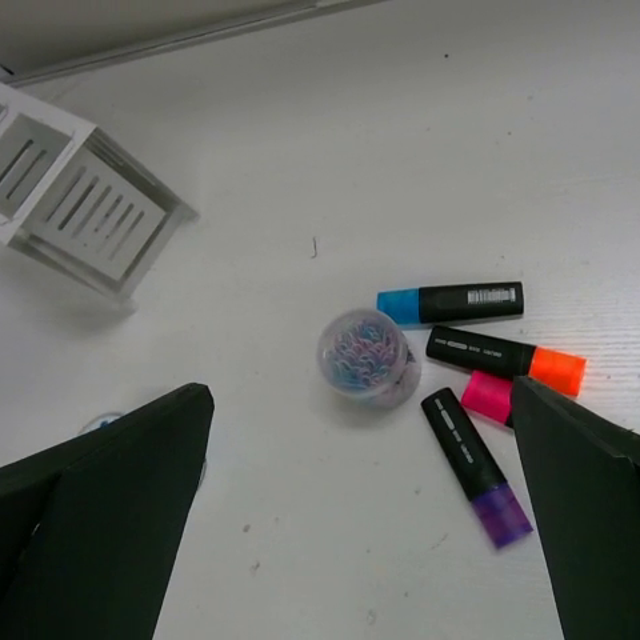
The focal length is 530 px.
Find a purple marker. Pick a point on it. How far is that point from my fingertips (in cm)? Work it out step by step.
Where the fingertips would meet: pixel (360, 392), depth ≈ 14.9 cm
Purple marker: pixel (496, 506), depth ≈ 32.1 cm
Ahead = object depth − fingertip depth = 32.1 − 14.9 = 17.2 cm
Right of the fingertips ≈ 7.7 cm
Down from the fingertips ≈ 9.2 cm
Distance = √(ahead² + right² + down²) = √(17.2² + 7.7² + 9.2²) = 21.0 cm
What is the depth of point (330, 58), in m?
0.51
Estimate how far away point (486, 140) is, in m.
0.43
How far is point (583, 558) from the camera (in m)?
0.10
